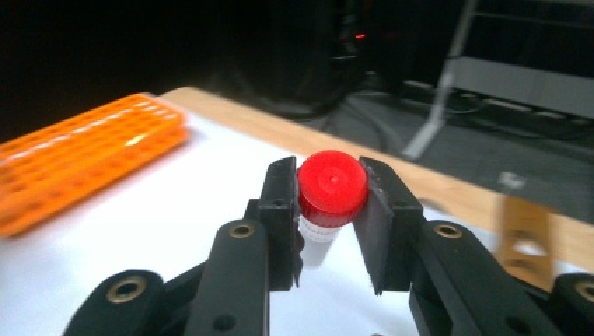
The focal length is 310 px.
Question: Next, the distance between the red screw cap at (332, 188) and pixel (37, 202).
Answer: From the red screw cap at (332, 188) to pixel (37, 202) it is 37.3 cm.

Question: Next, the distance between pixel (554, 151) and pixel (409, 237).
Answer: From pixel (554, 151) to pixel (409, 237) it is 189.4 cm.

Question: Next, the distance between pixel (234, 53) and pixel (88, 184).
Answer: From pixel (234, 53) to pixel (88, 184) it is 134.2 cm.

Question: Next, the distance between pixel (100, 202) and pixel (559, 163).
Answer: From pixel (100, 202) to pixel (559, 163) it is 182.6 cm.

